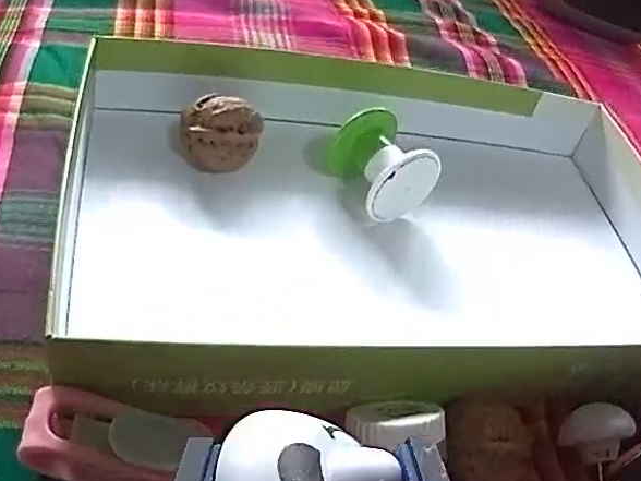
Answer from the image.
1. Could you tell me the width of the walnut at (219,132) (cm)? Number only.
3.1
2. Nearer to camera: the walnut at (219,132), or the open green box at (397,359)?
open green box
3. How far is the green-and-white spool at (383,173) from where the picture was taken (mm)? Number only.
233
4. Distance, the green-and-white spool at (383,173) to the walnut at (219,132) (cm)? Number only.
6.0
